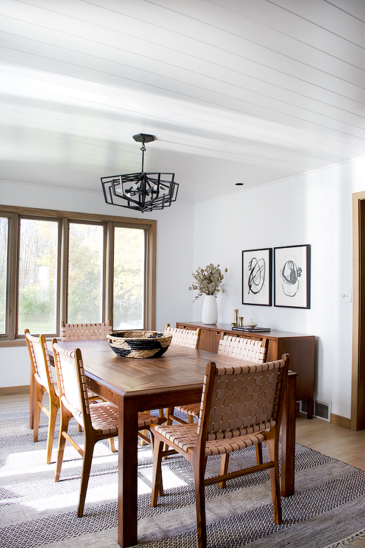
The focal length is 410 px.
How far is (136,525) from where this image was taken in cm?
195

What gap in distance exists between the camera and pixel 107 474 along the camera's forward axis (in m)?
2.75

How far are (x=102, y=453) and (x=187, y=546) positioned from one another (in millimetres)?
1302

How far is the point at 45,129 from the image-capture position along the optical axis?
10.3 ft

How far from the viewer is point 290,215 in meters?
4.40

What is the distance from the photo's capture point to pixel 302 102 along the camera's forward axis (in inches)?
103

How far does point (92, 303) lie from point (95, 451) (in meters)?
2.43

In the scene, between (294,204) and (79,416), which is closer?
(79,416)

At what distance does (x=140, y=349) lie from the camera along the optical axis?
2.85 metres

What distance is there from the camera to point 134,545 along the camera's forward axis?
1.95m

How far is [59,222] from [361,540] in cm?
439

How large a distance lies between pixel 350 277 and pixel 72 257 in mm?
3282

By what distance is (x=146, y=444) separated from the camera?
10.7 feet

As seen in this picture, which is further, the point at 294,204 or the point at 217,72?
the point at 294,204

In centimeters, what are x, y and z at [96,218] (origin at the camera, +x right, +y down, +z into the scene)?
(-111, -71, 531)

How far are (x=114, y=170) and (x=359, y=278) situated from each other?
8.70 feet

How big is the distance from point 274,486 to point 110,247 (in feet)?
12.7

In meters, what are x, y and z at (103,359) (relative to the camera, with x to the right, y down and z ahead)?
(-0.54, 0.58, 2.83)

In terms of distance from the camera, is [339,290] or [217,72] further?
[339,290]

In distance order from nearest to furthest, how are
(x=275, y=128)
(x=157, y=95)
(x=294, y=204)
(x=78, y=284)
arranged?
(x=157, y=95) → (x=275, y=128) → (x=294, y=204) → (x=78, y=284)

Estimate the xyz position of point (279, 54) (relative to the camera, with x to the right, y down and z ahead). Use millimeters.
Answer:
(492, -1113, 2096)

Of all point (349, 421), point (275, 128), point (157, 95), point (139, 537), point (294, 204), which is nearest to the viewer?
point (139, 537)

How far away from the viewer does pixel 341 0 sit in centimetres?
172
